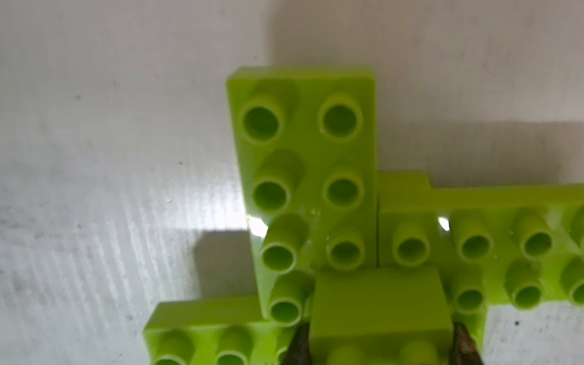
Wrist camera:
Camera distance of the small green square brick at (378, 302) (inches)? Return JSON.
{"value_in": 3}
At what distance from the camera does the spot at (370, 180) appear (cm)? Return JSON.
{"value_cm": 9}
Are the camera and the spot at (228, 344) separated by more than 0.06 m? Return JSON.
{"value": true}
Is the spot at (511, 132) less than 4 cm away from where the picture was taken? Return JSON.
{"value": false}
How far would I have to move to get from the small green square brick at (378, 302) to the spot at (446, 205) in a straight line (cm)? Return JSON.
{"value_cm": 3}
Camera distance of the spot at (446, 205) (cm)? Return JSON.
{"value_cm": 9}
